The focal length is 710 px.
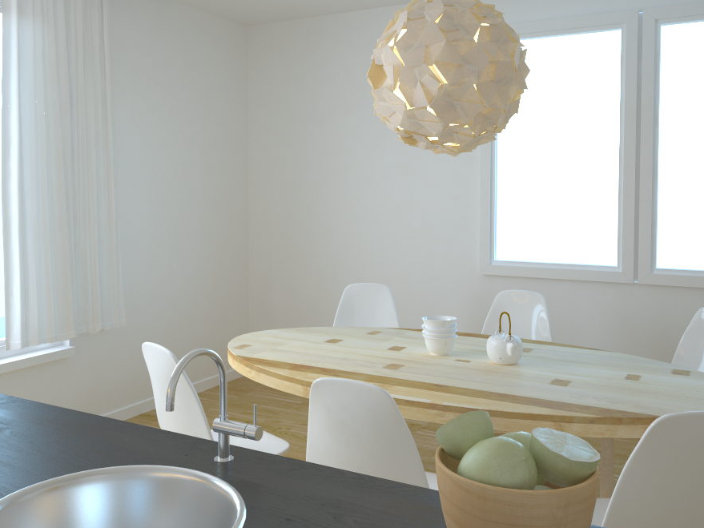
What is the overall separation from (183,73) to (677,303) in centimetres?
344

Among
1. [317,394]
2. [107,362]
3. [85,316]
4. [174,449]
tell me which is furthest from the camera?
[107,362]

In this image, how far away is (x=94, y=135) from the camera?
159 inches

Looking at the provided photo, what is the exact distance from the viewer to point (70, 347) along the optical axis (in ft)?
13.3

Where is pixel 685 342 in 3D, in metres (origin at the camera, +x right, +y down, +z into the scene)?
(1.58, 0.37, 3.42)

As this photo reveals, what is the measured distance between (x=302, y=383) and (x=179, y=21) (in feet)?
10.0

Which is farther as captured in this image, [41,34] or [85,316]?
[85,316]

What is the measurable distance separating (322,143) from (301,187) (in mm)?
374

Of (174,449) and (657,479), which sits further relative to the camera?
(657,479)

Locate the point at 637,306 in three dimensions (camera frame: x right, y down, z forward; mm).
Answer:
(1677, 246, 4202)

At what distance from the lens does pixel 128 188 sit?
14.4ft

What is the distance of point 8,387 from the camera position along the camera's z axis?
3764 mm

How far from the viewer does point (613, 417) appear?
2.27 m

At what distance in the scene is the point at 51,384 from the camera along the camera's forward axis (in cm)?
400

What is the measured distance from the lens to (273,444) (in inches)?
109

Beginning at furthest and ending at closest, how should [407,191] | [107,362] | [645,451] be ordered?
[407,191], [107,362], [645,451]

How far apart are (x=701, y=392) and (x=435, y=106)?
4.55 ft

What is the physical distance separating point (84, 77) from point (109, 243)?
98 centimetres

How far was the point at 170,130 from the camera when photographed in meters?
4.69

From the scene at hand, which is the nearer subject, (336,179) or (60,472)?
(60,472)

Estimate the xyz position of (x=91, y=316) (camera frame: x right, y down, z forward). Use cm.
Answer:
(-150, 30, 408)

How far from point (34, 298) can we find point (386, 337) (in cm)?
187

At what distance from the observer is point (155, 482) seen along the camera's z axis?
1.25 meters
